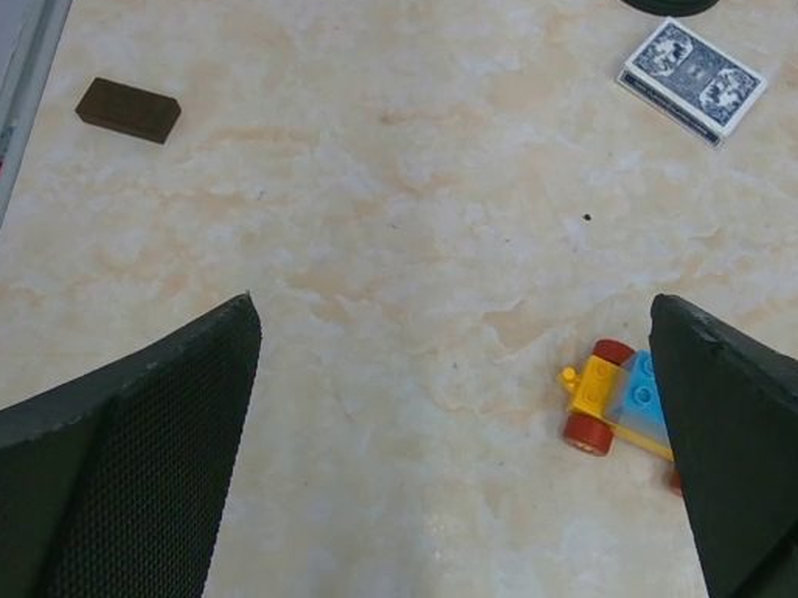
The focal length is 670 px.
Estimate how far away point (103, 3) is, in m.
0.499
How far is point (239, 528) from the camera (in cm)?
35.4
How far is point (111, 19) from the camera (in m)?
0.492
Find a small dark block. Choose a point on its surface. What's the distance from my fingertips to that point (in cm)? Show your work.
Where the fingertips would meet: pixel (455, 312), depth ≈ 14.9 cm
Small dark block: pixel (126, 109), depth ≈ 44.5 cm
Ahead = object depth − fingertip depth = 44.5 − 14.9 = 29.6 cm
Right of the fingertips ≈ -21.9 cm
Down from the fingertips ≈ -9.7 cm
Straight-line distance = √(ahead² + right² + down²) = √(29.6² + (-21.9)² + (-9.7)²) = 38.1 cm
